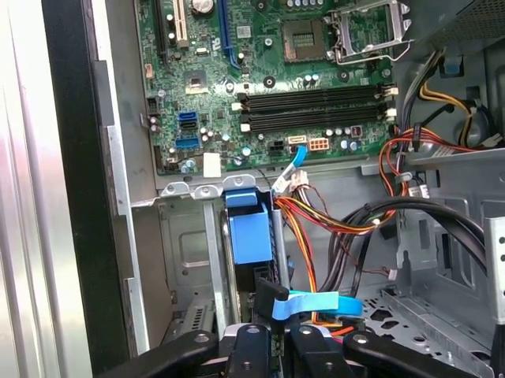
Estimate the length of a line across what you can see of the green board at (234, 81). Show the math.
True span ≈ 24.5 cm
Edges: (145, 88), (390, 70)
Span in the image = √((390 − 145)² + (88 − 70)²) = 246 px
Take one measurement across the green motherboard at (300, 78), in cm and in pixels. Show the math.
True span ≈ 24.5 cm
Edges: (145, 88), (391, 73)
Span in the image = √((391 − 145)² + (88 − 73)²) = 246 px
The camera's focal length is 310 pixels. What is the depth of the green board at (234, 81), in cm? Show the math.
Depth = focal length × true span ÷ span in the image = 310 × 24.5 ÷ 246 = 30.9 cm
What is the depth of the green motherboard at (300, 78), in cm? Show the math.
Depth = focal length × true span ÷ span in the image = 310 × 24.5 ÷ 246 = 30.9 cm
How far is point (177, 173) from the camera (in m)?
0.308
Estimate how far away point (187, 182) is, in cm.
31.0
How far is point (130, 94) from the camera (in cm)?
25.7
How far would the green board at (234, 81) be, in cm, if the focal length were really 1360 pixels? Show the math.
Depth = focal length × true span ÷ span in the image = 1360 × 24.5 ÷ 246 = 135.4 cm
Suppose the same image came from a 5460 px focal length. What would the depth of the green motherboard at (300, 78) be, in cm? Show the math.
Depth = focal length × true span ÷ span in the image = 5460 × 24.5 ÷ 246 = 543.8 cm
